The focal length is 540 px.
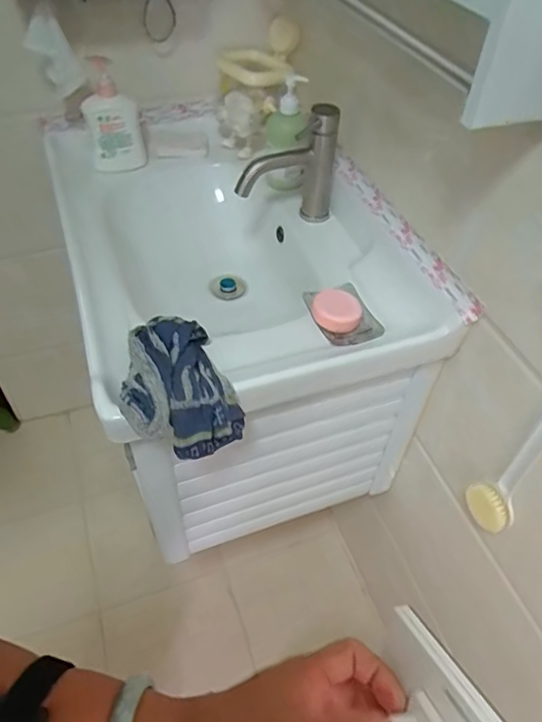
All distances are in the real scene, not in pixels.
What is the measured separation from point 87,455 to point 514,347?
1.333 metres

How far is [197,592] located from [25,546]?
45.6 cm

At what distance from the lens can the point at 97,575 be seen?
133.7 centimetres

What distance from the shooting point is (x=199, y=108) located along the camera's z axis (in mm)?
1083

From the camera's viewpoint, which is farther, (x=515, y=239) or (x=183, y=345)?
(x=183, y=345)

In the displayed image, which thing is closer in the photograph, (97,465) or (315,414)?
(315,414)

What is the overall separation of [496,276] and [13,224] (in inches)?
37.60

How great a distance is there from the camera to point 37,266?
122.0 cm

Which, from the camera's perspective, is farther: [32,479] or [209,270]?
[32,479]

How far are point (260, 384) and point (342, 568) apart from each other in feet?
2.669

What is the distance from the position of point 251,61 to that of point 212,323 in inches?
19.73

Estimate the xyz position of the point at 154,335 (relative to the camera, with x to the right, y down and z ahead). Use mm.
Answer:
(-143, -32, 663)

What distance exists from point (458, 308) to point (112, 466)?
1.260 meters

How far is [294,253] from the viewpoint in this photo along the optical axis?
0.957 meters

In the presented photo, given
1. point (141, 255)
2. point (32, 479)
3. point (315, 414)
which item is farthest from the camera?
point (32, 479)

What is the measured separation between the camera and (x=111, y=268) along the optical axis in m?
1.266

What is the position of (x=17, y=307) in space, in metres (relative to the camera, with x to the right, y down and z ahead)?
(-0.615, -0.131, 1.302)

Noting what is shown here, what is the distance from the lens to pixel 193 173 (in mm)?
1108

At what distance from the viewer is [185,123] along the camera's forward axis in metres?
1.096

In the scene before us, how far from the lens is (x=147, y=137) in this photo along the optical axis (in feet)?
3.446

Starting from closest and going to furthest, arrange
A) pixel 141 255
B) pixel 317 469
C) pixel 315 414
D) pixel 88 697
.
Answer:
pixel 88 697 → pixel 315 414 → pixel 317 469 → pixel 141 255

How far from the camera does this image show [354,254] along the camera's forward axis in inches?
33.64

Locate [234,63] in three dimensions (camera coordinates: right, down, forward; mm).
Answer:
(-68, -556, 1003)
